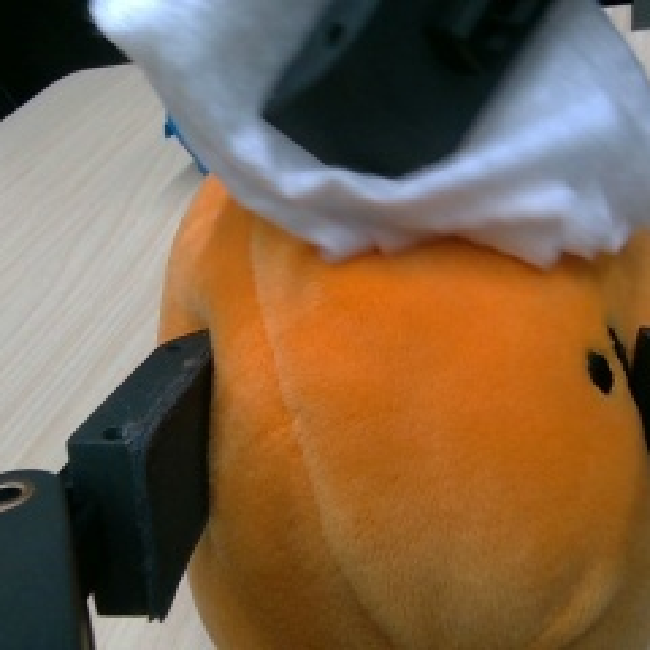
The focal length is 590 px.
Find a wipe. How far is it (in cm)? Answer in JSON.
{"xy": [567, 169], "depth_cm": 7.7}
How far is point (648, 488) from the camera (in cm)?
7.7
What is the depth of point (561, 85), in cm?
7.4
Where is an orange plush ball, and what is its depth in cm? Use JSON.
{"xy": [440, 518], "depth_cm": 6.3}
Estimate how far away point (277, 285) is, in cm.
7.3
